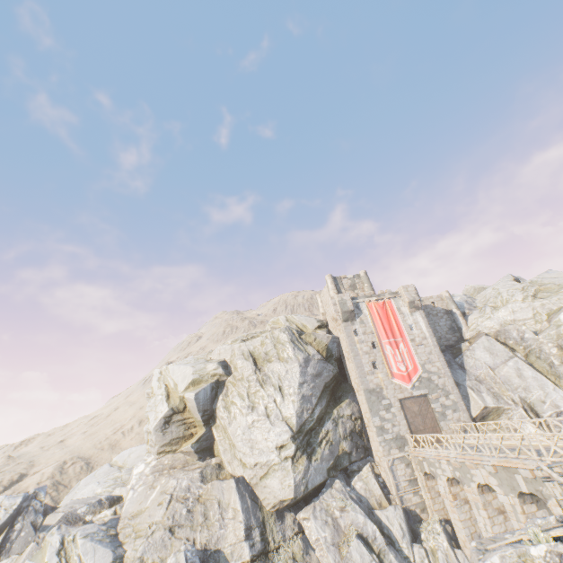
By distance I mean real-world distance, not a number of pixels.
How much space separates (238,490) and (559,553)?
2074 cm

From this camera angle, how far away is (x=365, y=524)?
19959 mm

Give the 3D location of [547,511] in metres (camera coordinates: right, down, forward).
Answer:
(13.64, 11.84, 14.78)

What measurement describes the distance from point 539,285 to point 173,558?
42.2m

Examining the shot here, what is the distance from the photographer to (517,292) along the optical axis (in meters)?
32.3

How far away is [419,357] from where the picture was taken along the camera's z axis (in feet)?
91.9

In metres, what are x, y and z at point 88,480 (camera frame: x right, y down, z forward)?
(-20.40, 21.17, 30.41)

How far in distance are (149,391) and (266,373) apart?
48.0ft

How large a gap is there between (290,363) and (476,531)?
16.8m

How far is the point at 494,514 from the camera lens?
17.0m

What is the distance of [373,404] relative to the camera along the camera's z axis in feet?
83.7

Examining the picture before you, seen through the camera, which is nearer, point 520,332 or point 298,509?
point 298,509

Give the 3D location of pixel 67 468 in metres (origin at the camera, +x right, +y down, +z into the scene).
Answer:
(-27.94, 24.54, 37.61)

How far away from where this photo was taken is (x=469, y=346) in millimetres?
30863

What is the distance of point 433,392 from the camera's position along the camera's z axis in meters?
26.5

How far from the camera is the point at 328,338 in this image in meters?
30.0

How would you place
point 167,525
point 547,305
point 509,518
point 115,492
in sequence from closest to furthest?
point 509,518
point 167,525
point 115,492
point 547,305

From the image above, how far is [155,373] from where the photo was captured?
1266 inches

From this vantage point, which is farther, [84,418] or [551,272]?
[84,418]

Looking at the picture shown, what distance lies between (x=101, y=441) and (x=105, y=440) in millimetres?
766

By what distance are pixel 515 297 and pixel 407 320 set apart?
13074mm

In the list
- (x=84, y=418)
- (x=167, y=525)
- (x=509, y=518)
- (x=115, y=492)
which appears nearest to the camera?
(x=509, y=518)
